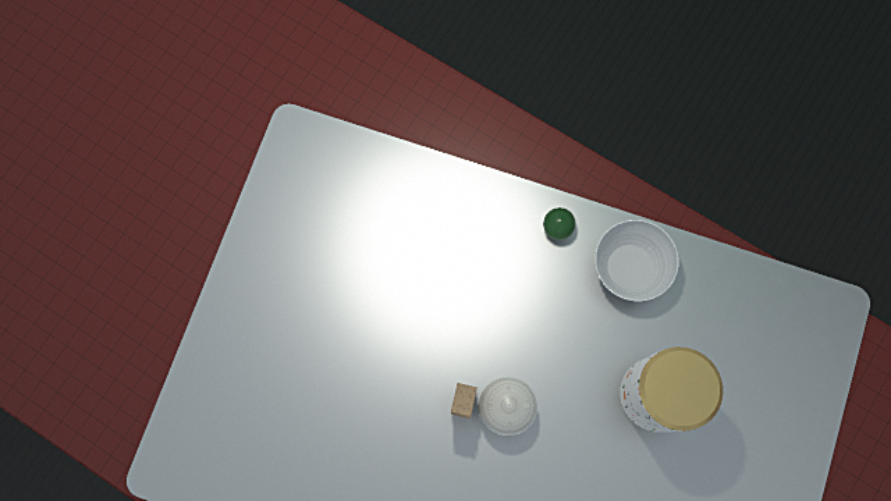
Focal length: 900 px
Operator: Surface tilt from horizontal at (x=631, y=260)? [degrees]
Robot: 0 deg
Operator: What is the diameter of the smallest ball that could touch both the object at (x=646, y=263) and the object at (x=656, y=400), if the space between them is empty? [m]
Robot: 0.053 meters
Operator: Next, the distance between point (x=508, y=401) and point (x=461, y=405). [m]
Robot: 0.048 meters
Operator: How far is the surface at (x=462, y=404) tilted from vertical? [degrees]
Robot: 90 deg
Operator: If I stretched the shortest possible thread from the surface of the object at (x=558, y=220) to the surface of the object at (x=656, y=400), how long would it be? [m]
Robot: 0.143 meters
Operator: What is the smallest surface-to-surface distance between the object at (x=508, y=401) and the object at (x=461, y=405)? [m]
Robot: 0.005 meters
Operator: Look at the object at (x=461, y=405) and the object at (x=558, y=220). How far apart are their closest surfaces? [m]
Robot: 0.173 meters
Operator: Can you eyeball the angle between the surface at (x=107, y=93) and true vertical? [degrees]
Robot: 90 deg
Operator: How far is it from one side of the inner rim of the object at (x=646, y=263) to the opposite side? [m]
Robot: 0.080 meters
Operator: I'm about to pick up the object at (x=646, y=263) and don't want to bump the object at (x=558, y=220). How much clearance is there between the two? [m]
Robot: 0.030 meters
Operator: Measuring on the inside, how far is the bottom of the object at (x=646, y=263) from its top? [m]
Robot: 0.036 meters
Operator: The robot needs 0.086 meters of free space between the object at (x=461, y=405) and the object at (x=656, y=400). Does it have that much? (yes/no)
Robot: yes
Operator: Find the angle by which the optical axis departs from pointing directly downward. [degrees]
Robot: 12 deg
